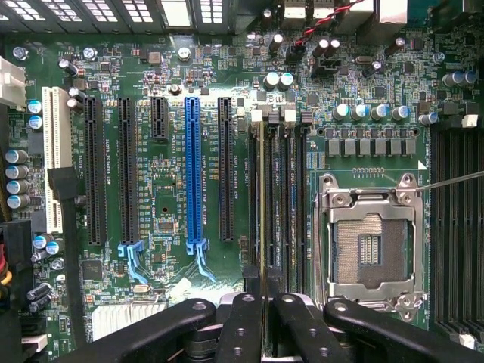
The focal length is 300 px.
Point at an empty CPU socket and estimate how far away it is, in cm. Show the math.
Pixel: (372, 250)
Opposite edges: (321, 247), (422, 247)
Apparent size = 422 - 321 = 101 px
Actual size ≈ 7.1 cm
Distance = focal length × actual size / apparent size = 300 × 7.1 / 101 = 21.1 cm
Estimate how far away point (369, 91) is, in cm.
19.8
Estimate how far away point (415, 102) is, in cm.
20.0
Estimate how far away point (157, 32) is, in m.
0.187
